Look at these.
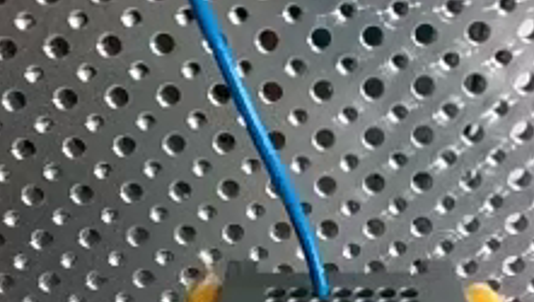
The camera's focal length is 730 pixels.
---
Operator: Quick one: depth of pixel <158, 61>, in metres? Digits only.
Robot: 0.290
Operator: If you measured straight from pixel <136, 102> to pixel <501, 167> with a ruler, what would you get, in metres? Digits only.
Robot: 0.150
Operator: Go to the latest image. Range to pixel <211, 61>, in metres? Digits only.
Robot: 0.289
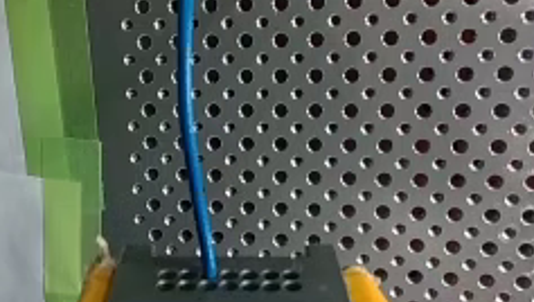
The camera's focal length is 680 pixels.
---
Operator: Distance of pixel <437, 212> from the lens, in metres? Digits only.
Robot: 0.401
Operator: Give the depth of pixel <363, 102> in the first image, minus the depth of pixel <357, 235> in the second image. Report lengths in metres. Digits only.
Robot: -0.122
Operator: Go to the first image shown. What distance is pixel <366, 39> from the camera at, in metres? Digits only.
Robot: 0.284
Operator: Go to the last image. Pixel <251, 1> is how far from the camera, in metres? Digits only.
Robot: 0.390
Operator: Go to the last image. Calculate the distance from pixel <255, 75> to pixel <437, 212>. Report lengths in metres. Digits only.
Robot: 0.133
